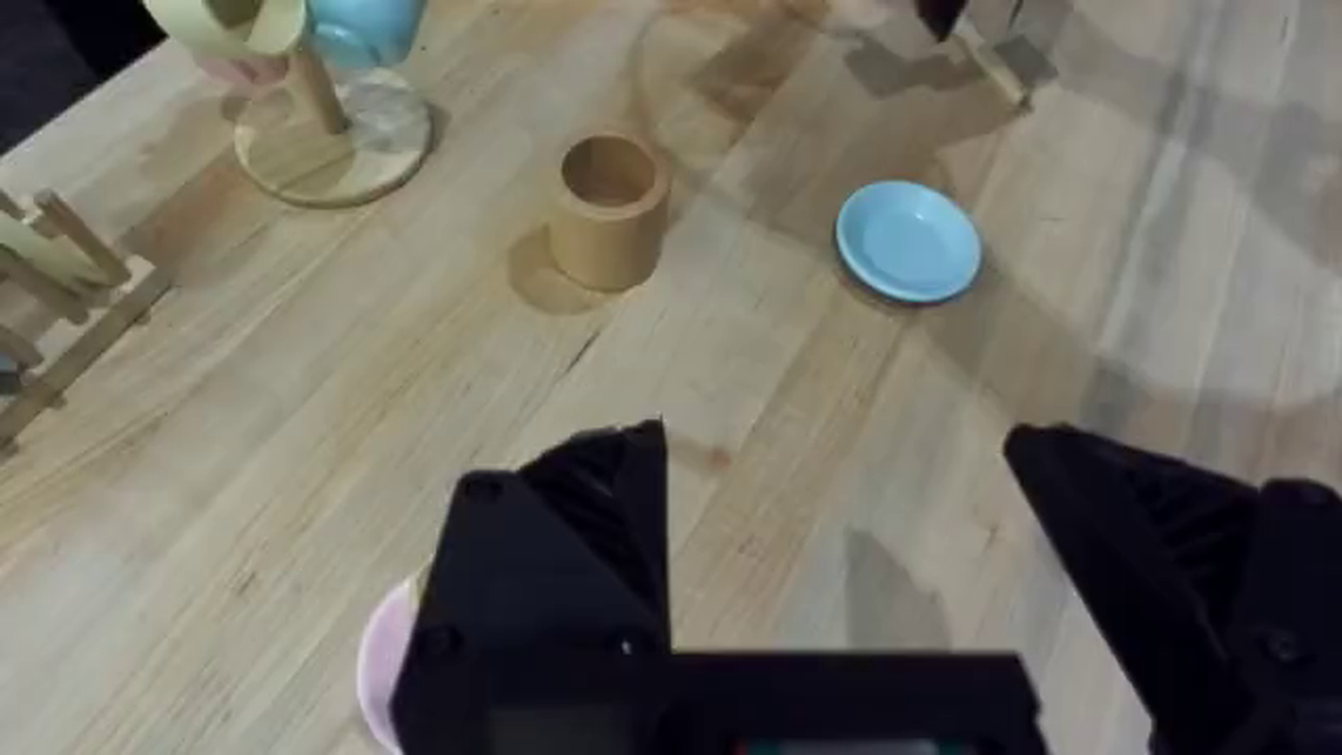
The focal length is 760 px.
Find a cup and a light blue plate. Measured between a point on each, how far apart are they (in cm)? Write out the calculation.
Cup: at (365, 30), depth ≈ 32.8 cm
Light blue plate: at (911, 250), depth ≈ 41.7 cm
Difference across the image ≈ 27.4 cm
Depth difference = 41.7 − 32.8 = 8.9 cm
Total distance = √(difference across the image² + depth difference²) = √(27.4² + 8.9²) = 28.8 cm
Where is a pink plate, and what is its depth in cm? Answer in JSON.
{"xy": [384, 642], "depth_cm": 29.9}
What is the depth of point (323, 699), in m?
0.295
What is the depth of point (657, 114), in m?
0.452
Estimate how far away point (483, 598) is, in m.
0.115
